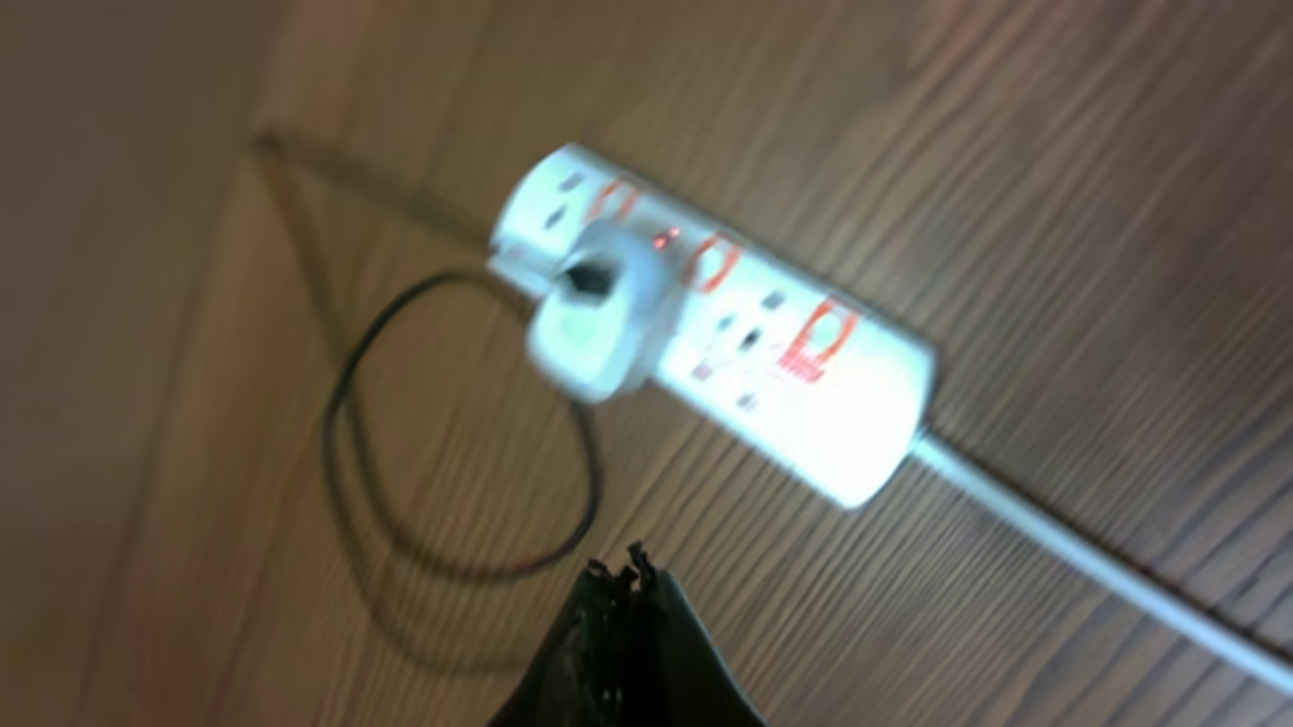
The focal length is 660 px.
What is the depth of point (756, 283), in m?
0.26
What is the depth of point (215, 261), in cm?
47.6
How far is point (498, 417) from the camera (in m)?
0.36
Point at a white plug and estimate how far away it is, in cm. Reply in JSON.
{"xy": [603, 322], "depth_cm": 25.4}
